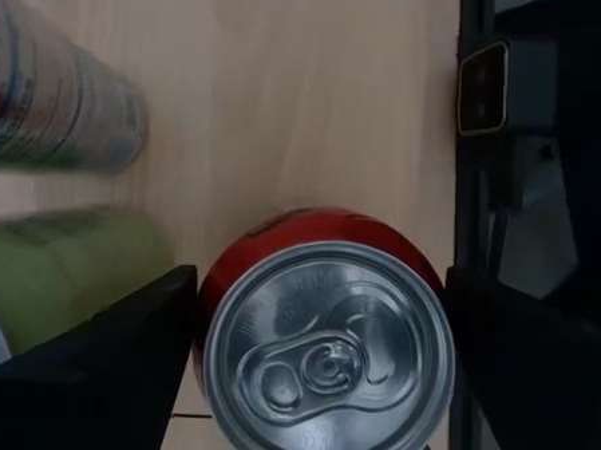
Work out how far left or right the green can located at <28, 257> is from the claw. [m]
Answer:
Left by 0.073 metres.
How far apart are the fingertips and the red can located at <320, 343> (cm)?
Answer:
1.7 centimetres.
